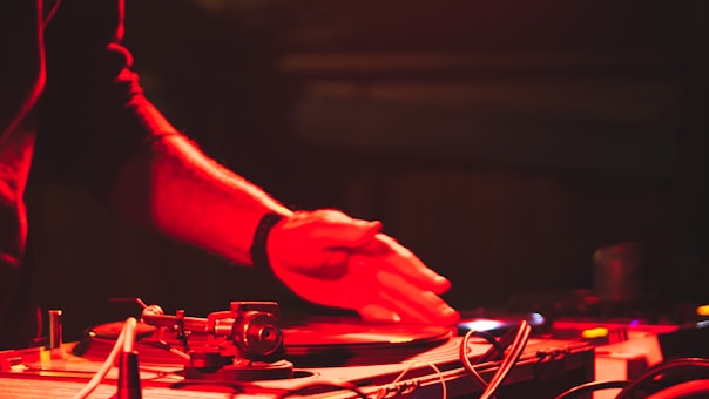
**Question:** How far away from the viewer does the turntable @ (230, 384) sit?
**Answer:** Depth: 49.4 in.

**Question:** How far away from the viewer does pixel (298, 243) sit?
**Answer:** Depth: 64.6 in.

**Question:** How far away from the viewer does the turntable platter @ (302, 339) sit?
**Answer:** Depth: 55.6 in.

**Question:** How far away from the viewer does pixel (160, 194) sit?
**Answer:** Depth: 73.9 in.

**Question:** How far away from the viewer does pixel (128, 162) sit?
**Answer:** Depth: 75.3 in.

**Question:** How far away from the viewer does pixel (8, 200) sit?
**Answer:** Depth: 70.2 in.

